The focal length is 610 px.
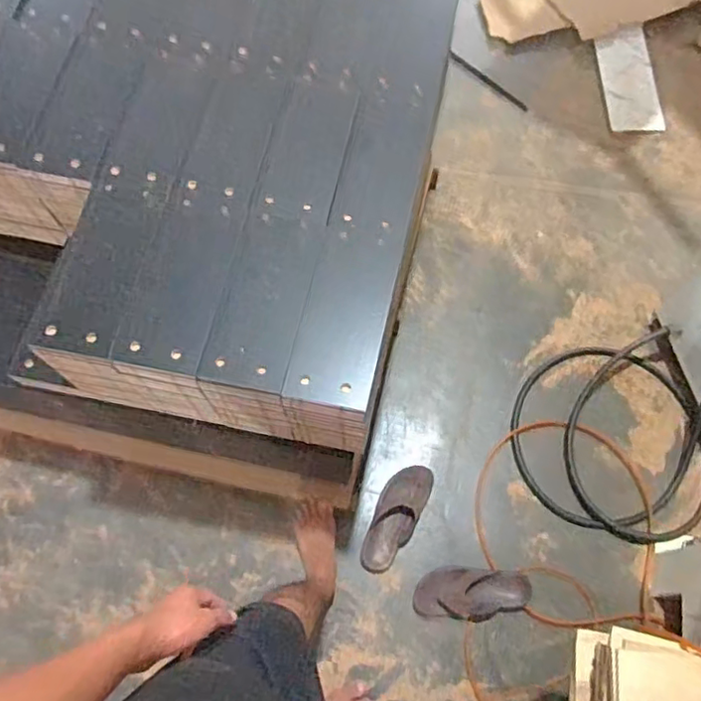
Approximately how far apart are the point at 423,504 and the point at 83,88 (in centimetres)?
104.5

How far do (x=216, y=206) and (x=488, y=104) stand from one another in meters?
1.020

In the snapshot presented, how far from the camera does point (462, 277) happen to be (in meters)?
1.586

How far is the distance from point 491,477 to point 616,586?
0.368 m

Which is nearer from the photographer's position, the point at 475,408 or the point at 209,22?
the point at 209,22

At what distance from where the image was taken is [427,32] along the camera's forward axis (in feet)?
3.816

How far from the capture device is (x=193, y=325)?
976 mm

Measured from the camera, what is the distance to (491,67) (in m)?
1.956

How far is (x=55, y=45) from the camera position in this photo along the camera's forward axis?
119.7cm

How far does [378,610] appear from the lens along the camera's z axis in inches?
51.54

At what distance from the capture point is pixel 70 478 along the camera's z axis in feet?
4.750

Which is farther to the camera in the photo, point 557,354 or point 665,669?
point 557,354

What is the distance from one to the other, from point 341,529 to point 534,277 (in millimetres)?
856

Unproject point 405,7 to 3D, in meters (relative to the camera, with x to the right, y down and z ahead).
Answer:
(0.106, -0.633, 1.182)

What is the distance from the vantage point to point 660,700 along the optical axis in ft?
2.458

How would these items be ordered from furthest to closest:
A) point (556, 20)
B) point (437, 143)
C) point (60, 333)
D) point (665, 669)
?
point (556, 20) → point (437, 143) → point (60, 333) → point (665, 669)

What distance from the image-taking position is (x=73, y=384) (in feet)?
3.566

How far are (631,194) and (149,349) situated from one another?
4.689ft

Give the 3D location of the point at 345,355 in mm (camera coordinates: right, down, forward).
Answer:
(-6, 10, 948)

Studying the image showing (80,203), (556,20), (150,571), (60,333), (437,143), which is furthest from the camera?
(556,20)

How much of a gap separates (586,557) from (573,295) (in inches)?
26.26

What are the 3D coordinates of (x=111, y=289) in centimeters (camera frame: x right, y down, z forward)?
(-36.7, -9.1, 99.0)

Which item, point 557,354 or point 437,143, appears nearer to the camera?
point 557,354
